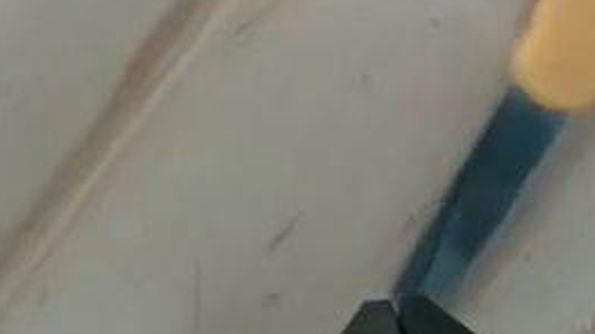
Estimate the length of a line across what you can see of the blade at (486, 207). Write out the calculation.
True size ≈ 1.2 cm
Endpoints: (453, 186), (505, 219)
Apparent size = √((505 - 453)² + (219 - 186)²) = 62 px
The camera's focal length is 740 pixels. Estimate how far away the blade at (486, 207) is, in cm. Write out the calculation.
Distance = focal length × true size / apparent size = 740 × 1.2 / 62 = 14.3 cm
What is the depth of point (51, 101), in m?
0.139
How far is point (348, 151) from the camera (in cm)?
14.1
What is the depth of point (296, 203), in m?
0.142
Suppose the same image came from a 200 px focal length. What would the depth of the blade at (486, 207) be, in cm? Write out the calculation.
Distance = focal length × true size / apparent size = 200 × 1.2 / 62 = 3.9 cm
